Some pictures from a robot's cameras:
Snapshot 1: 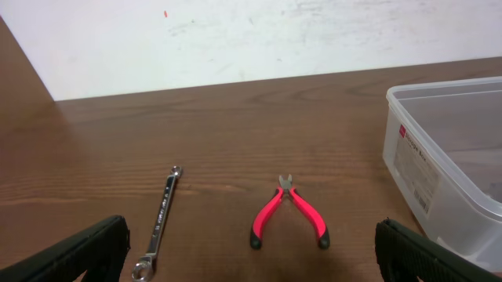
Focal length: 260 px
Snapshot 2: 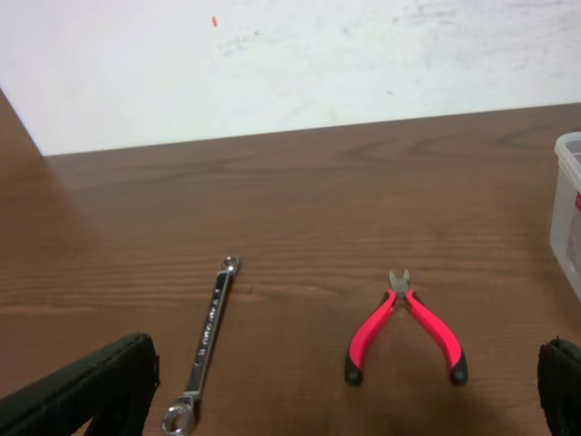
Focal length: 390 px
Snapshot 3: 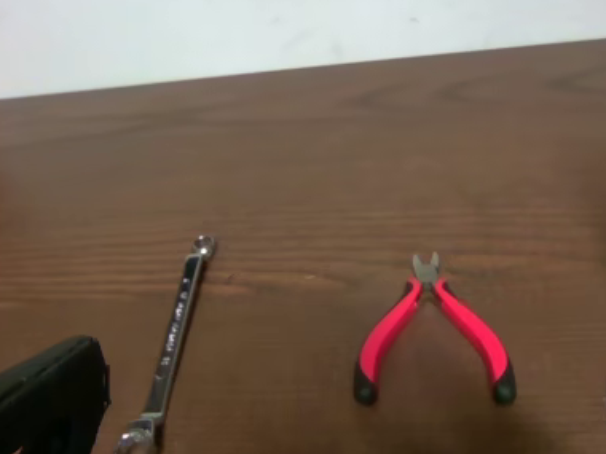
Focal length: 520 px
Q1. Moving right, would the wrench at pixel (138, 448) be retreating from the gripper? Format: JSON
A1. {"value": false}

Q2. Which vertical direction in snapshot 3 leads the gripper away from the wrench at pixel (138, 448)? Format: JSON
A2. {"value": "up"}

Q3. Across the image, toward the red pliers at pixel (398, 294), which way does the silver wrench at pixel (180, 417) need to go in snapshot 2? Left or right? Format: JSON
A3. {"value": "right"}

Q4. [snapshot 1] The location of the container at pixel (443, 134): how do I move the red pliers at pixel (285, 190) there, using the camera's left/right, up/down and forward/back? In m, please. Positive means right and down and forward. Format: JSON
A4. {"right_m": 0.215, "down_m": -0.069, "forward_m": 0.027}

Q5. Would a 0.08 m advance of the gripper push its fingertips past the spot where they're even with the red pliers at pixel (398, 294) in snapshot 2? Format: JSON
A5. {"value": false}

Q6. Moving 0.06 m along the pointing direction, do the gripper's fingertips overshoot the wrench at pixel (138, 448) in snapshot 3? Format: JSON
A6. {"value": false}

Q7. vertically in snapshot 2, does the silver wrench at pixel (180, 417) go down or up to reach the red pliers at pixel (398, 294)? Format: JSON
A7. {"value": "up"}

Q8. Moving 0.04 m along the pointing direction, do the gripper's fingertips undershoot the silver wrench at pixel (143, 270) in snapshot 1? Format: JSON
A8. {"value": true}

